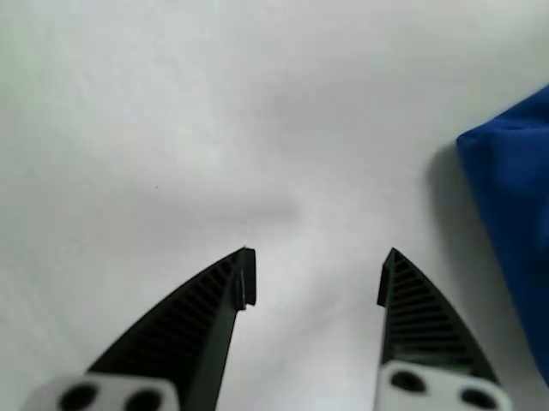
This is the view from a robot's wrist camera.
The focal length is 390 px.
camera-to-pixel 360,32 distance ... 13.7 centimetres
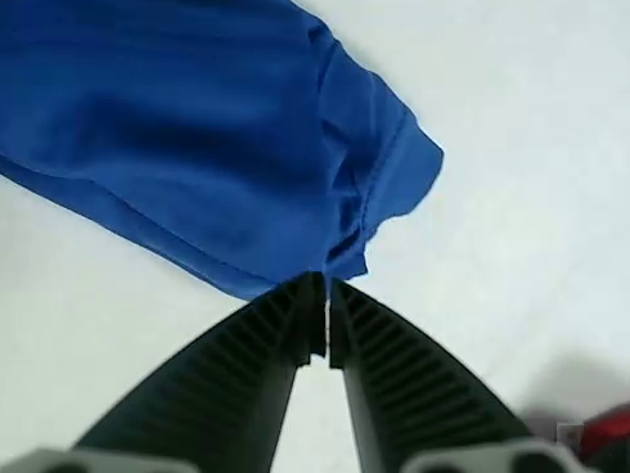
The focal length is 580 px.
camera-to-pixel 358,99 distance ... 21.9 centimetres
